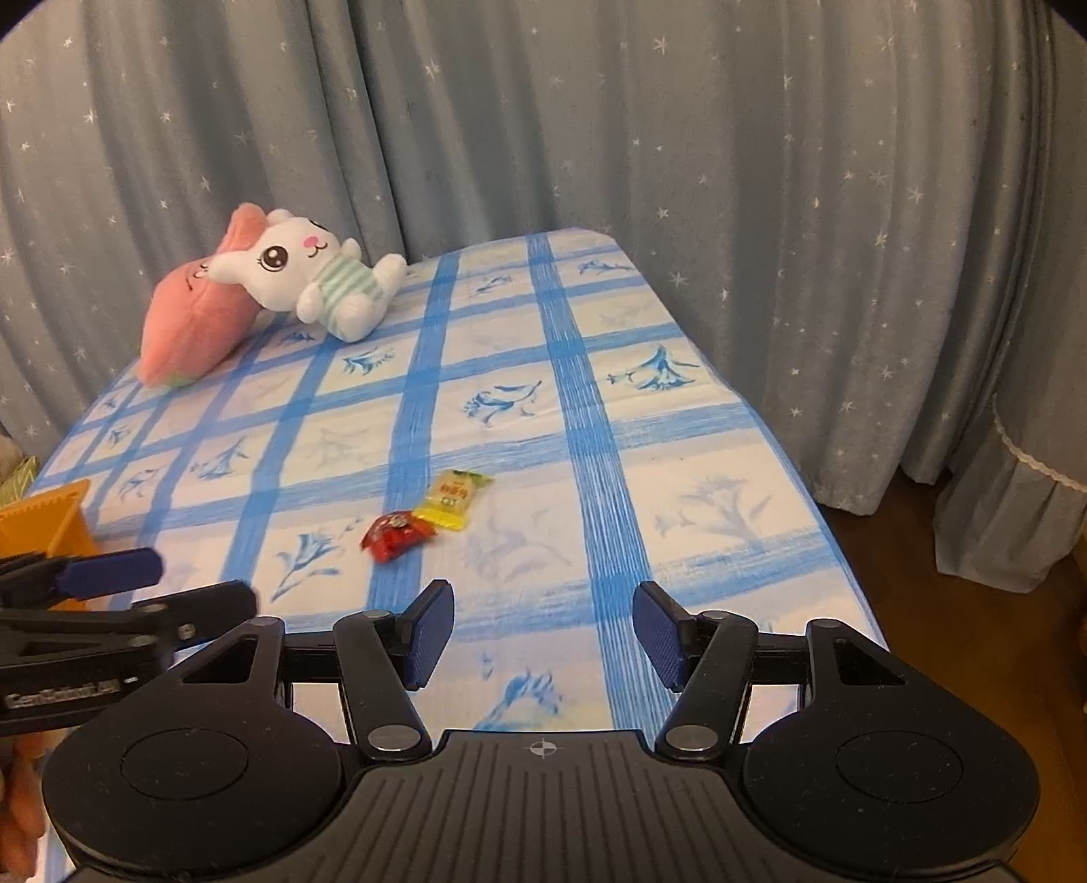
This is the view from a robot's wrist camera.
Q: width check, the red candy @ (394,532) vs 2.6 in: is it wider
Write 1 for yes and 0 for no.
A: 0
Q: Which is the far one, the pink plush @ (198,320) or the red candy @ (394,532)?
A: The pink plush
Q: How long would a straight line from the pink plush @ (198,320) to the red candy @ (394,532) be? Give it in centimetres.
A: 39.5 cm
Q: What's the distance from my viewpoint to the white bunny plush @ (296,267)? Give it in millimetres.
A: 416 mm
